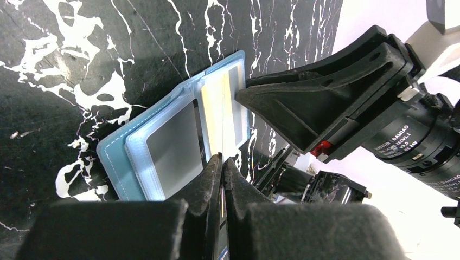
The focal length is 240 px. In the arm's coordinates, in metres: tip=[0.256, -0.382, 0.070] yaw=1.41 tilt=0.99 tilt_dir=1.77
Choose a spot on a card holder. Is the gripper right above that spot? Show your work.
Card holder: at (163, 144)
Where the gripper would land: (176, 139)
Gap right in the image ≈ -0.013 m
Gap up in the image ≈ 0.003 m
Image right, in the arm's axes = (cos(yaw), sin(yaw)) = (cos(1.41), sin(1.41)) = (0.160, 0.987)
Image up, in the arm's axes = (-sin(yaw), cos(yaw)) = (-0.987, 0.160)
Move = gap right × image right + gap up × image up = -0.013 × (0.160, 0.987) + 0.003 × (-0.987, 0.160) = (-0.005, -0.012) m
Target = tip + move = (0.256, -0.382) + (-0.005, -0.012) = (0.251, -0.394) m
Length of the move = √((-0.005)² + (-0.012)²) = 0.013 m
Lined up (within 0.02 m)? 0.013 < 0.02, so yes
